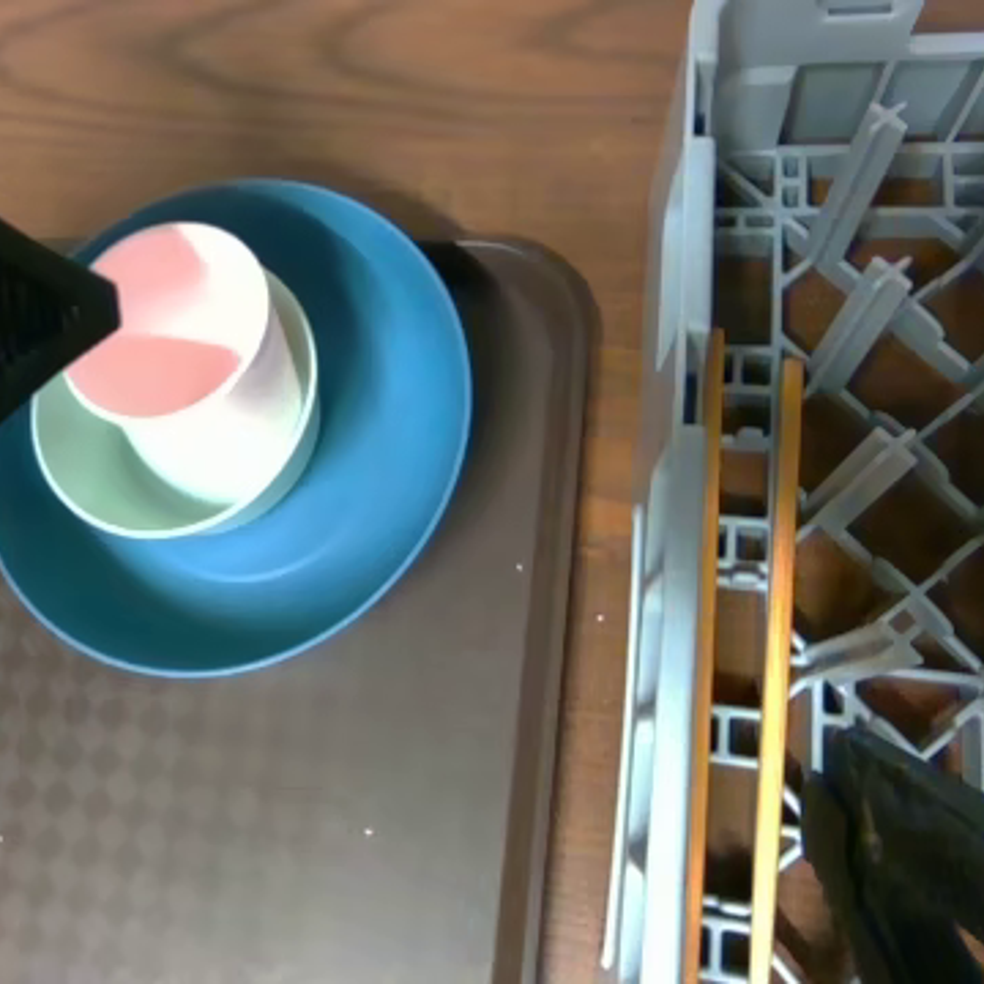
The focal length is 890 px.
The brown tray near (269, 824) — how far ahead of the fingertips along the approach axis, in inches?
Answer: Around 7.2in to go.
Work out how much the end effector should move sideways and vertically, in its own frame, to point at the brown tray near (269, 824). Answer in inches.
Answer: Move 1.4in to the left and 7.3in down.
